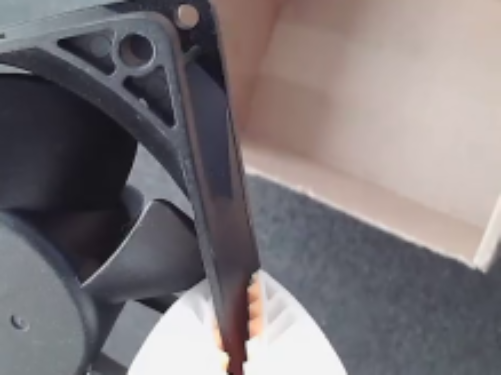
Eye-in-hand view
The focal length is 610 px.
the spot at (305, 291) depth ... 34.5 centimeters
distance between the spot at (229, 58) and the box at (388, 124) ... 9.2 centimeters
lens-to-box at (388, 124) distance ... 31.9 centimeters
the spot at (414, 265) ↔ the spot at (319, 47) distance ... 13.4 centimeters
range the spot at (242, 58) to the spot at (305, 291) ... 13.8 centimeters
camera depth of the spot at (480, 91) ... 29.2 centimeters
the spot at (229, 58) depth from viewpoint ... 31.3 centimeters
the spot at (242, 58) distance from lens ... 32.5 centimeters
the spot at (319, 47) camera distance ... 33.6 centimeters
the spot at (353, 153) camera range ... 32.9 centimeters
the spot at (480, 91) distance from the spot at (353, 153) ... 8.1 centimeters
